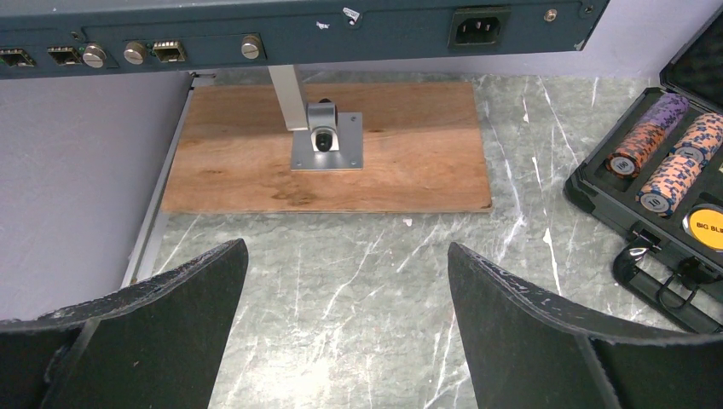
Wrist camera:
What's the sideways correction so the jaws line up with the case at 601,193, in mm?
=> right 292 mm
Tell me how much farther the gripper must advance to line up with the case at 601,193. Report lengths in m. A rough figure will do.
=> roughly 0.21 m
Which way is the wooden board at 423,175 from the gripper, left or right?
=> right
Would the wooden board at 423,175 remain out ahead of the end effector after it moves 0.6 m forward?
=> nope
